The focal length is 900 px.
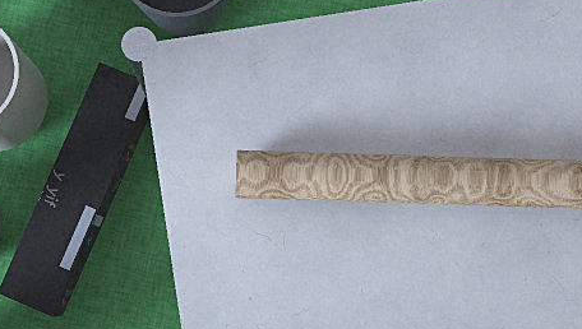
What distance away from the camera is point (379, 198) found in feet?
1.522

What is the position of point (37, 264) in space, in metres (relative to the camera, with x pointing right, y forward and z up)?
(-0.188, 0.660, -0.074)

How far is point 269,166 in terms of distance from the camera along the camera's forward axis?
457 mm

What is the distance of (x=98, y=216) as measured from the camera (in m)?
0.675

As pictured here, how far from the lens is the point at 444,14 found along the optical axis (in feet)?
1.635

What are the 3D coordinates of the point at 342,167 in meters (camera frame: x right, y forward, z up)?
(0.026, 0.459, -0.002)

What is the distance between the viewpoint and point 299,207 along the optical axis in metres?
0.480

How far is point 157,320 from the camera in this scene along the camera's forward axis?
696 millimetres

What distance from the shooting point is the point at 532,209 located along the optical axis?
48.6cm

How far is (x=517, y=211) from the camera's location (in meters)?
0.486

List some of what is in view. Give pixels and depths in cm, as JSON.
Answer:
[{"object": "box", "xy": [78, 193], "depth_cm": 66.9}]
